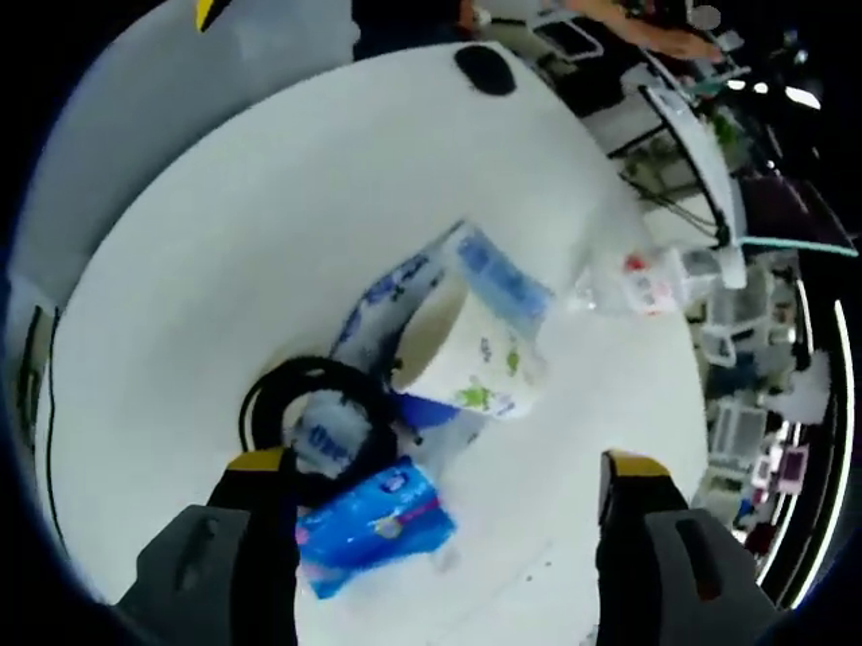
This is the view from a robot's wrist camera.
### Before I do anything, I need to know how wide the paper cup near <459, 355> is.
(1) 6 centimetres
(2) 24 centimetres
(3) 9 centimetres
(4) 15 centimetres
(1)

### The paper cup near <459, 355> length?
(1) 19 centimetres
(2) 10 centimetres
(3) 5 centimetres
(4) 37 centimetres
(2)

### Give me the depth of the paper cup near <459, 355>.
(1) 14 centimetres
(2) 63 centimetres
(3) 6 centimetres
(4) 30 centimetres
(1)

